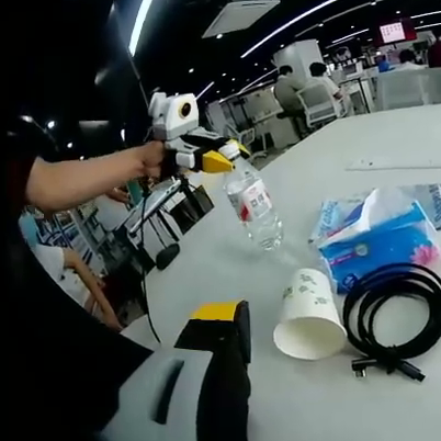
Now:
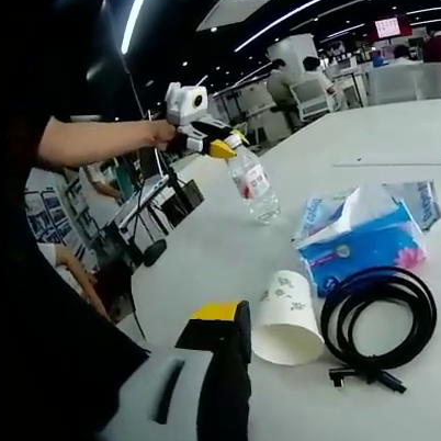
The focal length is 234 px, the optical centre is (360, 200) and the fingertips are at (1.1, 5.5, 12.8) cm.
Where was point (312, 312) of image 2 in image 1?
[334, 306]
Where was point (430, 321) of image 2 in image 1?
out of view
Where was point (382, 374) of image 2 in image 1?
[402, 363]
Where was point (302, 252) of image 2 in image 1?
[322, 252]
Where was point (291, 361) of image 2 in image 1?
[314, 354]
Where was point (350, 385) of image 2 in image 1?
[371, 375]
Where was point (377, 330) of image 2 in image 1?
[396, 322]
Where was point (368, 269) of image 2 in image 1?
[386, 266]
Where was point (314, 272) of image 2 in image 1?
[334, 270]
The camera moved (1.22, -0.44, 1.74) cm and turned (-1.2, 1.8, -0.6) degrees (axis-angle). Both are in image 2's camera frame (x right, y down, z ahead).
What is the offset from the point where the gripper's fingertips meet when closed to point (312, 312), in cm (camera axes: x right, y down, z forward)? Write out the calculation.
Same point in image 1: (334, 306)
Lens distortion: too large to triangulate
Estimated depth ≈ 20.3 cm
Right of the camera ≈ -4.7 cm
Down from the camera ≈ 10.8 cm
Offset = (right, down, depth) - fingertips = (-4.7, 10.8, 20.3) - (1.1, 5.5, 12.8) = (-5.8, 5.3, 7.5) cm
Would closing now pinch that exact spot? no
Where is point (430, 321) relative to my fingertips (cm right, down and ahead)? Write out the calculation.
Same point in image 1: out of view, so can't triangulate
Estimated depth ≈ 18.6 cm
Right of the camera ≈ 6.4 cm
Down from the camera ≈ 11.1 cm
Offset = (right, down, depth) - fingertips = (6.4, 11.1, 18.6) - (1.1, 5.5, 12.8) = (5.3, 5.6, 5.8) cm
Would closing now pinch that exact spot? no
